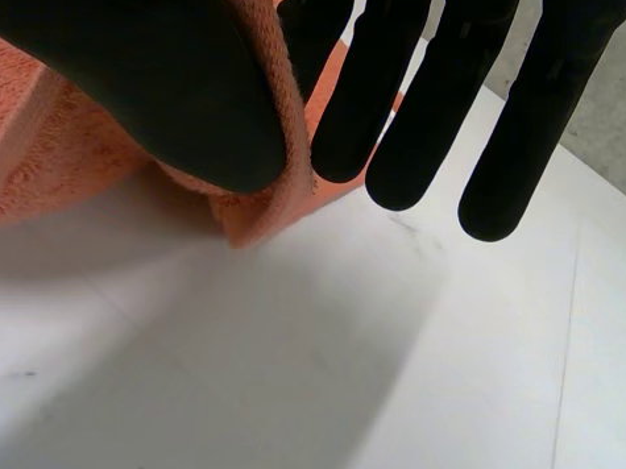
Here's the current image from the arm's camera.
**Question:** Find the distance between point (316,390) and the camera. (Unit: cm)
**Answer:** ~18.2cm.

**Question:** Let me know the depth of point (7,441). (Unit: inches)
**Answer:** ~5.1in.

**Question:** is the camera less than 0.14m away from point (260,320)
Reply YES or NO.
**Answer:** NO.

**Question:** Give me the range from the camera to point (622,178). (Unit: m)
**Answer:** ~0.576m.

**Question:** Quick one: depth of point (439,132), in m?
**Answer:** ~0.126m.

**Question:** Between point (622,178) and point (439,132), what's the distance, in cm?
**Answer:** ~55.5cm.

